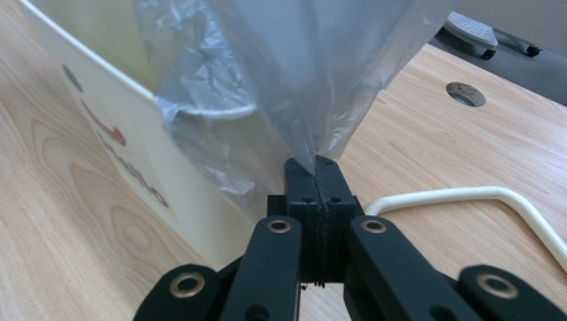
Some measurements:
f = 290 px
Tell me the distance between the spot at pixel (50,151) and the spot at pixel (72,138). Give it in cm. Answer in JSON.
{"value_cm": 2.0}
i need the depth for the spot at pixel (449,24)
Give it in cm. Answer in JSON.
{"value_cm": 169.4}
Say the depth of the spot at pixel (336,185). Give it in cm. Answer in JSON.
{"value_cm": 9.0}
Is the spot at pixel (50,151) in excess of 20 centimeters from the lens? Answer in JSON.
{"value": true}
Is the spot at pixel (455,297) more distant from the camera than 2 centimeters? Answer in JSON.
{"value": true}
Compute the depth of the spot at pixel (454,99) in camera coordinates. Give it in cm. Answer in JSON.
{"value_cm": 35.5}
